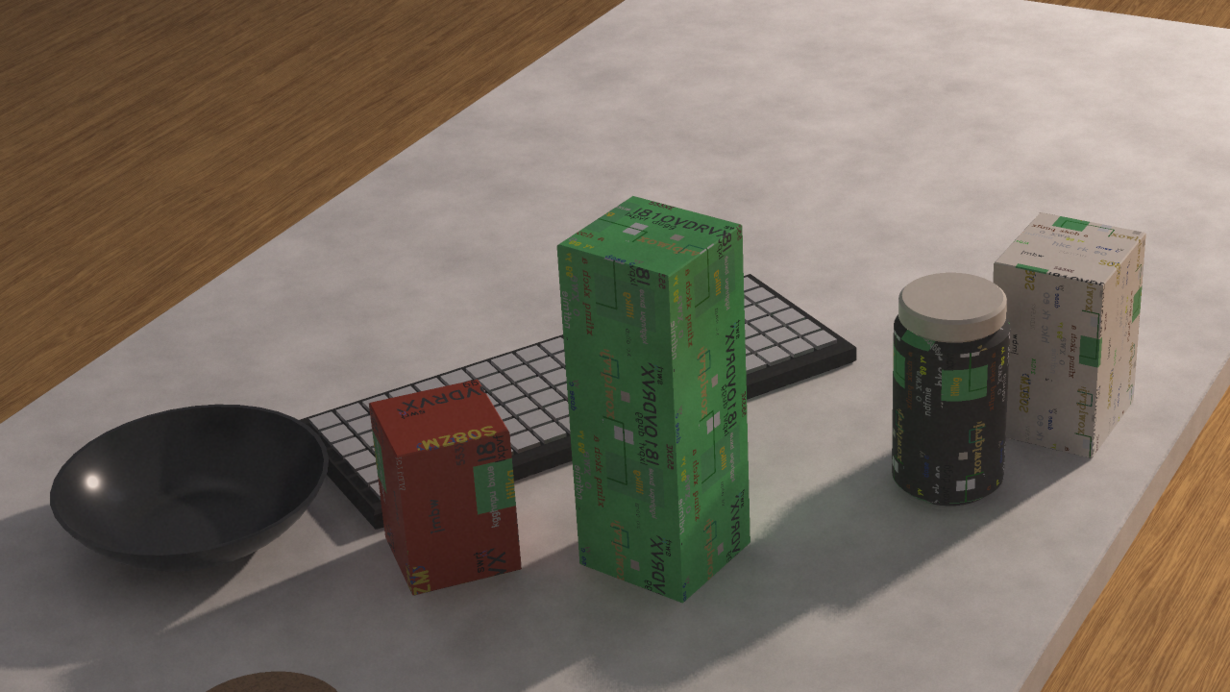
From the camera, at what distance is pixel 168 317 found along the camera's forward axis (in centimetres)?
159.4

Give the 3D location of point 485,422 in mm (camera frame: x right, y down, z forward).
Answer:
(-74, 44, 1258)

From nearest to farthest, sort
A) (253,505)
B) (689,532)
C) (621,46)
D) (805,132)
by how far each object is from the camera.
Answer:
(689,532), (253,505), (805,132), (621,46)

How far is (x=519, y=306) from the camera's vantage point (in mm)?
1582

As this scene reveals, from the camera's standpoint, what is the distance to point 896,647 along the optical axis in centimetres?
121.3

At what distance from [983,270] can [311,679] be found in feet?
2.06

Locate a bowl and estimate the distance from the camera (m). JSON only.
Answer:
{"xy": [190, 485], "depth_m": 1.387}

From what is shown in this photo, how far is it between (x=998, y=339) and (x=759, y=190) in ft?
1.56

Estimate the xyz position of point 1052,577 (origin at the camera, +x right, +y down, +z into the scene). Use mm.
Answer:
(252, 133, 1263)

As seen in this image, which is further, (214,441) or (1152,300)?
(1152,300)

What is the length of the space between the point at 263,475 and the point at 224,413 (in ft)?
0.17

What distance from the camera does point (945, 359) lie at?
1275 mm

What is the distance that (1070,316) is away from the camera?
132.9 cm

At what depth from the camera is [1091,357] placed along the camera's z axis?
1.33 meters

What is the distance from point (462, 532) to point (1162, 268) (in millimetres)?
597

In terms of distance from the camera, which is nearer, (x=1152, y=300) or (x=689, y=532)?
(x=689, y=532)

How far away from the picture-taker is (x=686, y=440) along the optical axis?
47.78 inches

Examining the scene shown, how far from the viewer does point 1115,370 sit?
4.496 feet
